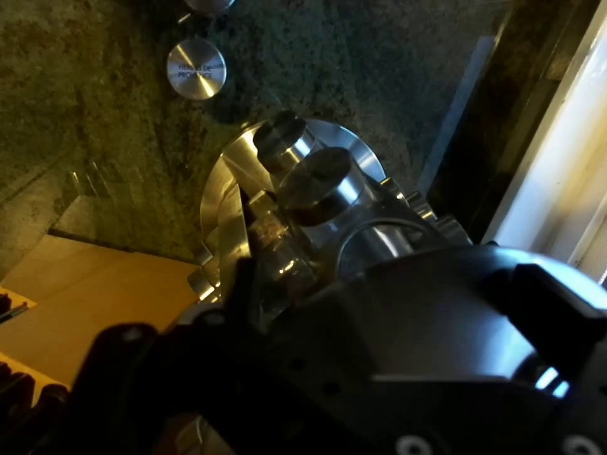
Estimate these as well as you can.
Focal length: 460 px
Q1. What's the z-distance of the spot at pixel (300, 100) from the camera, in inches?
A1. approx. 18 in

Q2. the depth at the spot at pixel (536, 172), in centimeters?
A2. approx. 45 cm

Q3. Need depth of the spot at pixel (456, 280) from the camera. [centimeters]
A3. approx. 16 cm

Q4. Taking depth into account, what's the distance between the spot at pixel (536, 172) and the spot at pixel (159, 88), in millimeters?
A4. approx. 365 mm

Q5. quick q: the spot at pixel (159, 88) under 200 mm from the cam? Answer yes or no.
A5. no

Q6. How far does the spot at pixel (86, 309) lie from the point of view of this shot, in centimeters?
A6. approx. 36 cm

